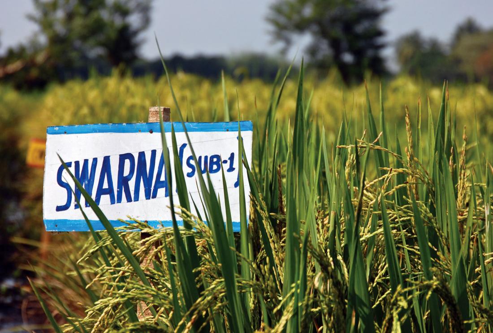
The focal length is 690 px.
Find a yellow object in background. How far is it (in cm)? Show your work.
Pixel: (36, 153)
Opposite edges: (34, 167), (38, 138)
Apparent span = sqrt((38 - 34)^2 + (167 - 138)^2) = 29 px
Real span ≈ 17.0 cm
Depth = focal length * real span / apparent span = 690 * 17.0 / 29 = 404.5 cm
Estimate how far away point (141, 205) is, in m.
2.47
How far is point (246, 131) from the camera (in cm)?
240.6
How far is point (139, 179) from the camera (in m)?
2.48
